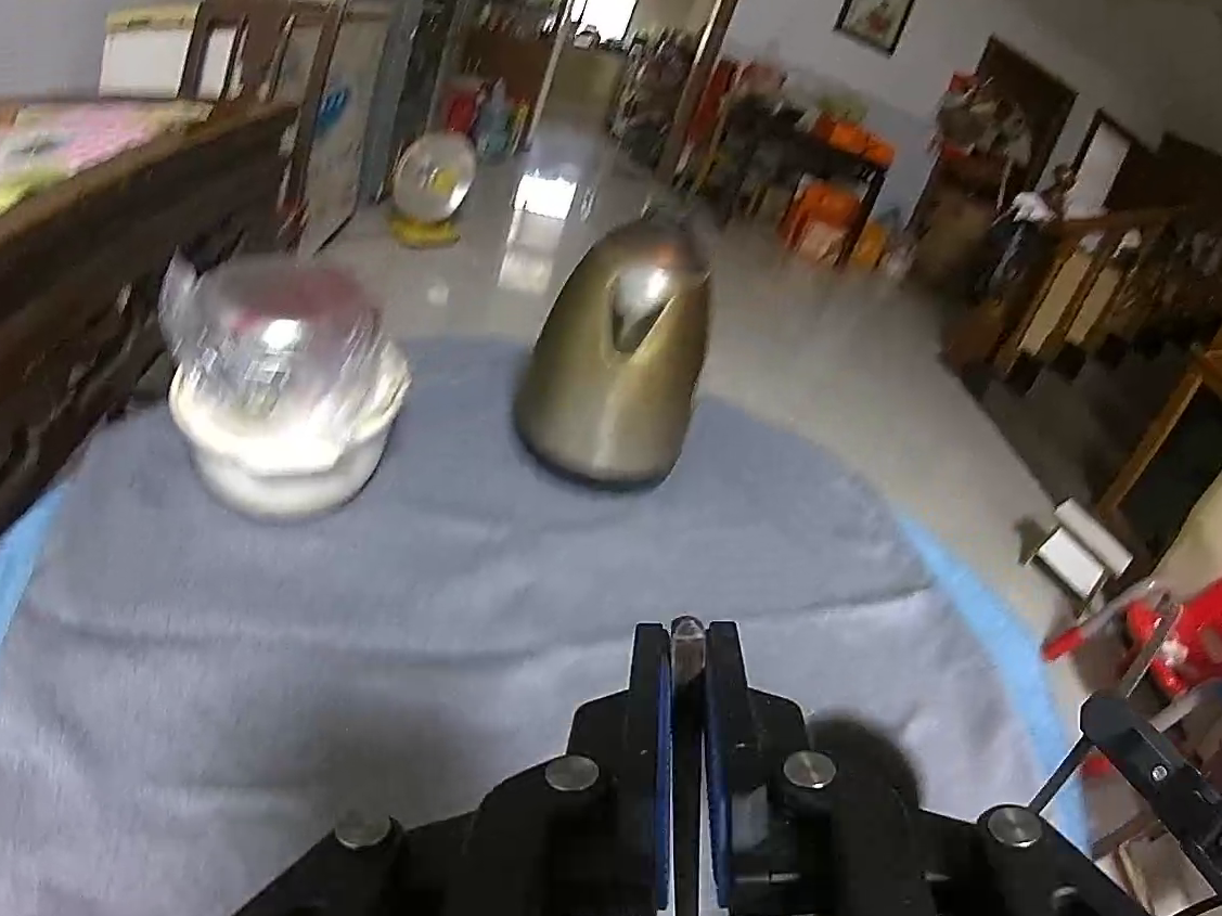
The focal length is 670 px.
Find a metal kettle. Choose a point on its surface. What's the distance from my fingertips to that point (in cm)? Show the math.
Where the fingertips would meet: pixel (672, 643), depth ≈ 13.1 cm
Metal kettle: pixel (612, 375), depth ≈ 50.0 cm
Forward = object depth − fingertip depth = 50.0 − 13.1 = 36.9 cm
Right of the fingertips ≈ -4.6 cm
Down from the fingertips ≈ -10.6 cm
Straight-line distance = √(forward² + right² + down²) = √(36.9² + (-4.6)² + (-10.6)²) = 38.7 cm
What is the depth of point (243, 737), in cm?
29.0
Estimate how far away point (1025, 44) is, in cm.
368.7
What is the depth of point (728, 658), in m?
0.121
